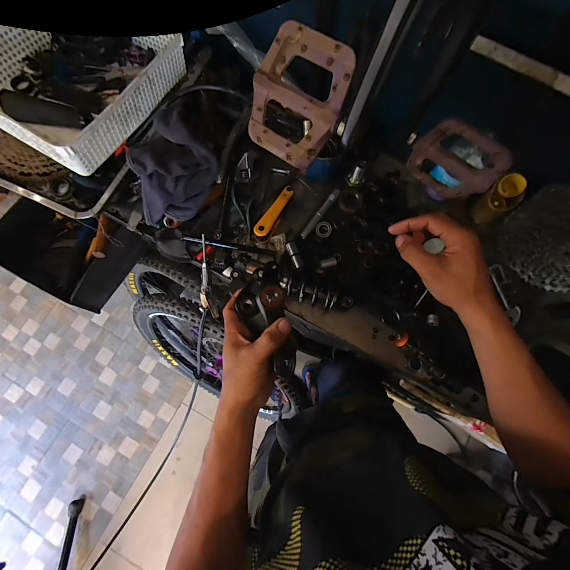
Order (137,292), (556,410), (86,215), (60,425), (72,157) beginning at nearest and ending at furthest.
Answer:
(556,410)
(72,157)
(86,215)
(137,292)
(60,425)

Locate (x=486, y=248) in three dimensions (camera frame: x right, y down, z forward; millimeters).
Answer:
(429, -78, 607)

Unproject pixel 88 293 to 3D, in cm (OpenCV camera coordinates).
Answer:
(-51.1, 2.2, 74.3)

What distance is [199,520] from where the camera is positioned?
0.314m

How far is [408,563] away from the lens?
8.09 inches

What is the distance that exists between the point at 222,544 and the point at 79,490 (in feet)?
4.404

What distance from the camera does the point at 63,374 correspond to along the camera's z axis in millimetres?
1318

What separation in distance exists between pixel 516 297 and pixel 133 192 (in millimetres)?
808

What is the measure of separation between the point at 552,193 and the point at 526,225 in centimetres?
6.2

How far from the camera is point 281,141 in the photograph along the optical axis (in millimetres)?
297

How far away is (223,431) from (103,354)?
1.300 m

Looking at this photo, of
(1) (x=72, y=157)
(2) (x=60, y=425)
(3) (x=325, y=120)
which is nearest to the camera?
(3) (x=325, y=120)

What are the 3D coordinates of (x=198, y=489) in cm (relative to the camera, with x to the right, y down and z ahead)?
(-9.8, 23.2, 32.4)

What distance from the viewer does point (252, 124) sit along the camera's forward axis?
1.001 ft

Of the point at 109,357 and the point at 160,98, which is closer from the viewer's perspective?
the point at 160,98

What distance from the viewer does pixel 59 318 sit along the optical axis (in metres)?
1.391

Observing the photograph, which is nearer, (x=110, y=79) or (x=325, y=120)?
(x=325, y=120)

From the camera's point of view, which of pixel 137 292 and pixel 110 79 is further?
pixel 137 292

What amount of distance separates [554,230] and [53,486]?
1870mm

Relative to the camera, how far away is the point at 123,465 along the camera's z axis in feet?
4.040

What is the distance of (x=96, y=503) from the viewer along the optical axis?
1202mm

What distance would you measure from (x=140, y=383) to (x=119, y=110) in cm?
119.4

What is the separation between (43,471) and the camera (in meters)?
1.219
